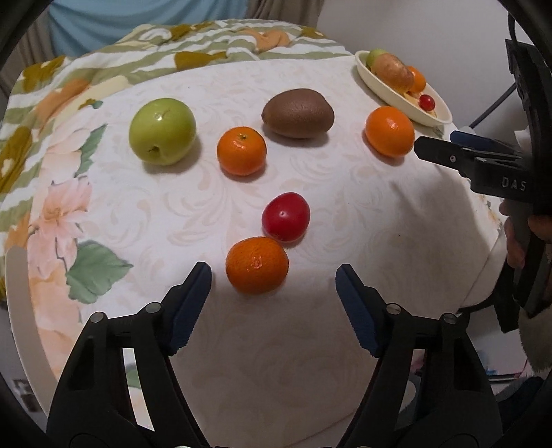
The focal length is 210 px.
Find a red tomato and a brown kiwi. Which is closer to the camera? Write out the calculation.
Red tomato: at (286, 216), depth ≈ 12.8 cm
Brown kiwi: at (298, 113), depth ≈ 16.0 cm
Compare the depths: 12.8 < 16.0
Closer to the camera: red tomato
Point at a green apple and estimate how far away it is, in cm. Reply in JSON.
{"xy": [161, 131], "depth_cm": 12.3}
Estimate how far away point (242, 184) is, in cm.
16.0
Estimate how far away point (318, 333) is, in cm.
12.1
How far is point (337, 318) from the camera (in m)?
0.127
